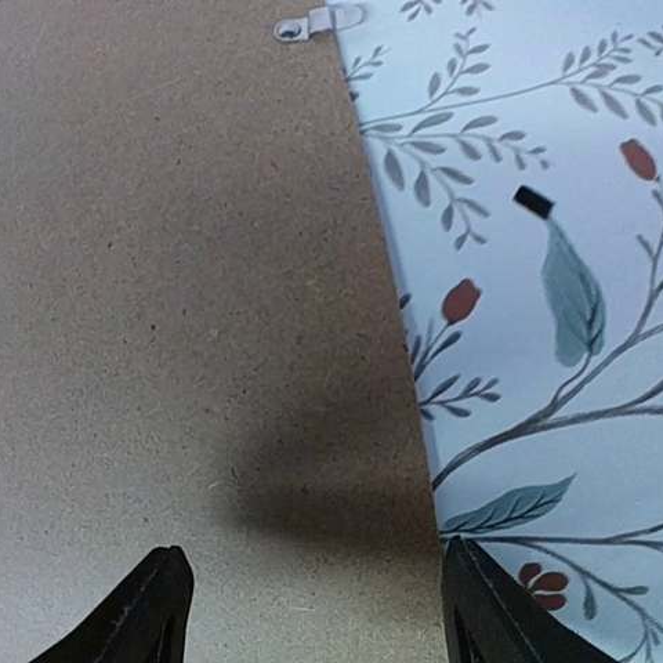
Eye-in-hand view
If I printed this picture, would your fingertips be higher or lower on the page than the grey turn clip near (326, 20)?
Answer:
lower
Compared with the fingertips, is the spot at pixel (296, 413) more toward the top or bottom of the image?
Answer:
top
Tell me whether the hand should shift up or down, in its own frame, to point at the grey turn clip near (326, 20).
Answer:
up
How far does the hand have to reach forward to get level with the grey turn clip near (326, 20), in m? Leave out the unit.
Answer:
0.069
